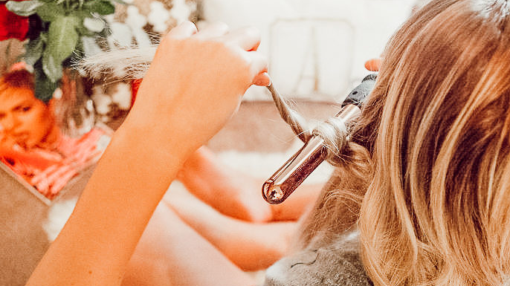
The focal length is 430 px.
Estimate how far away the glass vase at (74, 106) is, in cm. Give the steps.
Opposite edges: (69, 69), (75, 136)
Real size ≈ 14.6 cm
Size in pixels = √((75 - 69)² + (136 - 69)²) = 67 px
Depth = focal length · real size / size in pixels = 430 · 14.6 / 67 = 93.7 cm
